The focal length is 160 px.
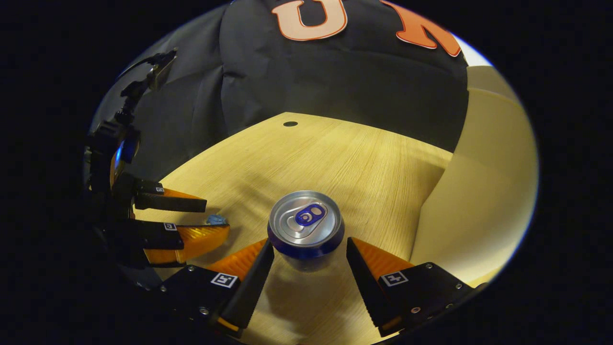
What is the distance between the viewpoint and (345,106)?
47.6 cm

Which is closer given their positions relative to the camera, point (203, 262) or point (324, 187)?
point (203, 262)

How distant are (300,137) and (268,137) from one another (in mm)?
95

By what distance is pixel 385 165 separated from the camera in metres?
0.32

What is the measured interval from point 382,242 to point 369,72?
1.710ft

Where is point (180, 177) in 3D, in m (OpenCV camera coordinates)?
(-0.330, 0.003, 0.295)

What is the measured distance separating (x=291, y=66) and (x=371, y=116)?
35.2cm

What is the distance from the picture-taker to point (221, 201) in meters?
0.24

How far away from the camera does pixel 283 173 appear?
30.2cm

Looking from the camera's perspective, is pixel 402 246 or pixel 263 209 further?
pixel 263 209

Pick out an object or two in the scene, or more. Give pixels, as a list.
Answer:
- paper (216,220)
- blue pop can (305,225)

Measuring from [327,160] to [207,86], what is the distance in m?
0.59

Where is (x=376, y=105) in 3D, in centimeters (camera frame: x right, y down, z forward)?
(23.4, -27.4, 43.0)

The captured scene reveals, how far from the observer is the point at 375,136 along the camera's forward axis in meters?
0.43

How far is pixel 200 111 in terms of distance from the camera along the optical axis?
485 mm

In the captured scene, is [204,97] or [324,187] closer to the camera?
[324,187]

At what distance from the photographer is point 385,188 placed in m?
0.27

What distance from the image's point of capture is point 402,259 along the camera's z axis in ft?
0.29
